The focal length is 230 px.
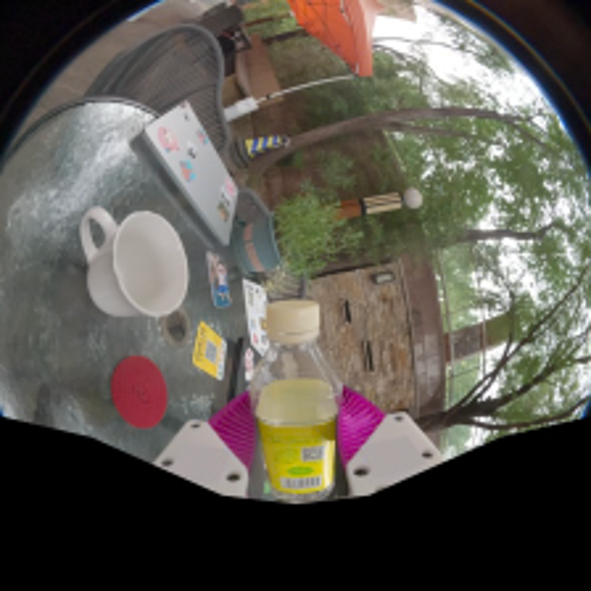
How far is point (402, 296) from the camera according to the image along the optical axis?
307.1cm

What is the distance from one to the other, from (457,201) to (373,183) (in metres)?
1.233

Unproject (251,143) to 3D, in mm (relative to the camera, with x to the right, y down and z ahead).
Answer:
(-564, -1886, 2402)

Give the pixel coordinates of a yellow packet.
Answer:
[207,349]

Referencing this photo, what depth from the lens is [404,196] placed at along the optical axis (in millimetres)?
2183

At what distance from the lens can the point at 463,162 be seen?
2271 millimetres

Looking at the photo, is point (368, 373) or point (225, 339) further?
point (368, 373)

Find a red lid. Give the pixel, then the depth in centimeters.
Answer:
[138, 391], 20.2 centimeters

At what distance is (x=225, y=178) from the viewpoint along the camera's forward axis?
19.74 inches

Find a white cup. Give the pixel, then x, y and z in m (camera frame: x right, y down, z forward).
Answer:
(138, 262), at (-0.163, -0.033, 0.195)

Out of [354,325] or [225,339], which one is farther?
[354,325]

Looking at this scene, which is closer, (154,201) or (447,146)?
(154,201)

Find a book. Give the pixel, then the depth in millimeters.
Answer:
[193, 154], 362 millimeters

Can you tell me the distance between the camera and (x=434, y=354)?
2983 mm

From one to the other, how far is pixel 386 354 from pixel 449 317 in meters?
1.115

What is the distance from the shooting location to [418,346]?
3.044m

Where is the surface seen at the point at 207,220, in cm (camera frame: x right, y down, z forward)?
(-17.2, -14.2, 40.4)

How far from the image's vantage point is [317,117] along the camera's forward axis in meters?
2.713

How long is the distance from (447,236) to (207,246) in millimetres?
2967

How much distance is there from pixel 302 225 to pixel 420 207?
2694 mm

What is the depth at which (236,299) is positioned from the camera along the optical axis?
509 mm
